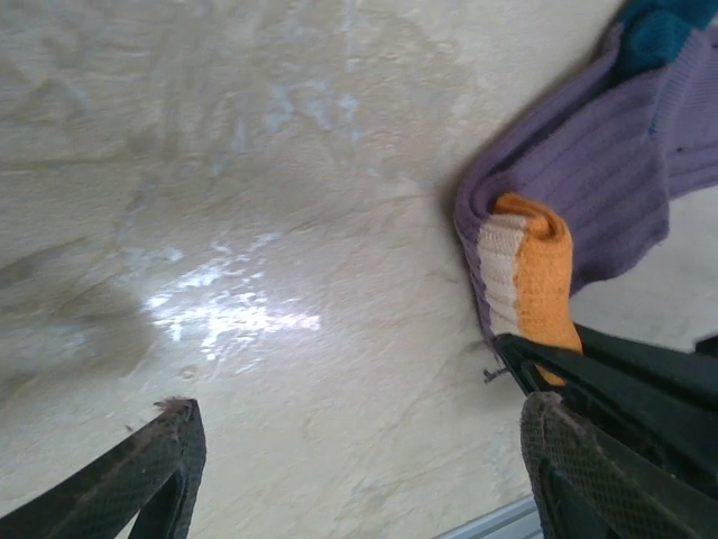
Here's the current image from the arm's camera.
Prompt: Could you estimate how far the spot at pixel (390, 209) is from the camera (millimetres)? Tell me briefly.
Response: The depth is 138mm.

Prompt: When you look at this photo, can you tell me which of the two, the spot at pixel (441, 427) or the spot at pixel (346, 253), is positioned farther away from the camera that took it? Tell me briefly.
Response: The spot at pixel (441, 427) is deeper.

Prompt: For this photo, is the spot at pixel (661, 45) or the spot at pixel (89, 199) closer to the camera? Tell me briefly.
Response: The spot at pixel (89, 199) is the nearer one.

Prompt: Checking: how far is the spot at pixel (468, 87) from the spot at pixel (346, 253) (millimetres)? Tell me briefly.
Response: About 67mm, straight-line.

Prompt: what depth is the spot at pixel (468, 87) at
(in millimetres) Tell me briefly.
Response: I'd say 140mm.

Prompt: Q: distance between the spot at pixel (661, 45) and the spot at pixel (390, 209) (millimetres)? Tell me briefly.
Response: Roughly 129mm in a straight line.

